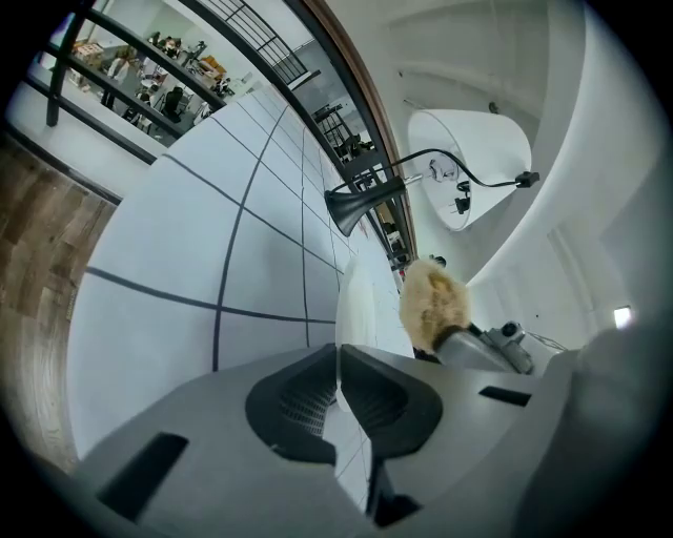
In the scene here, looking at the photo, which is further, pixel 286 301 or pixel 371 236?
pixel 371 236

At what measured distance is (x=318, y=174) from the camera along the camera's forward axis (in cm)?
27.7

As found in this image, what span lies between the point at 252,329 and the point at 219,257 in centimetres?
4.2

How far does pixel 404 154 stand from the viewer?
1.831ft

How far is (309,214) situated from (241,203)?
0.329ft

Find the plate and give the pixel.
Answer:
[364,299]

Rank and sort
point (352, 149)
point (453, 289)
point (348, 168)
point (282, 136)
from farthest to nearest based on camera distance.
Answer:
1. point (352, 149)
2. point (348, 168)
3. point (282, 136)
4. point (453, 289)

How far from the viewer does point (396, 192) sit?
0.833 ft

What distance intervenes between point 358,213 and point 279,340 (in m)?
0.247

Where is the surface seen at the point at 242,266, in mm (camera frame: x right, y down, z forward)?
(-55, -1, 84)

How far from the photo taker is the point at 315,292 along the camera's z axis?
146 millimetres

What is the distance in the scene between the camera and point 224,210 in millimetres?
82

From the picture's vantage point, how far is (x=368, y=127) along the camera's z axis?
1.485 ft

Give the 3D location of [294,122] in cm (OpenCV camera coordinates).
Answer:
(-9.0, -31.3, 26.5)

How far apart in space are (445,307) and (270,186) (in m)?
0.174

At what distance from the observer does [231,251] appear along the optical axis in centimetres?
8.0

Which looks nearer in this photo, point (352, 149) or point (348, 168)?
point (348, 168)

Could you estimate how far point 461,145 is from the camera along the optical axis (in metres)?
0.132
